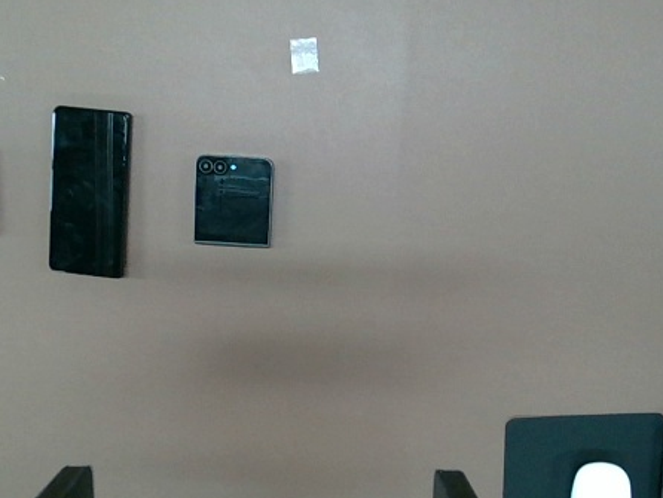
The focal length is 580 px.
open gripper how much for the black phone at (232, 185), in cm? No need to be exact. 7cm.
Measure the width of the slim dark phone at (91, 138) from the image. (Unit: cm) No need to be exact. 7cm.
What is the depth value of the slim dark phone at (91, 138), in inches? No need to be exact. 21in.
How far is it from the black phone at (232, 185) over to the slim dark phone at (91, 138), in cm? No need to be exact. 14cm.
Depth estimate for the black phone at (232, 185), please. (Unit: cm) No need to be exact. 54cm.
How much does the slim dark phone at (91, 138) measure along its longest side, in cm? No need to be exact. 16cm.
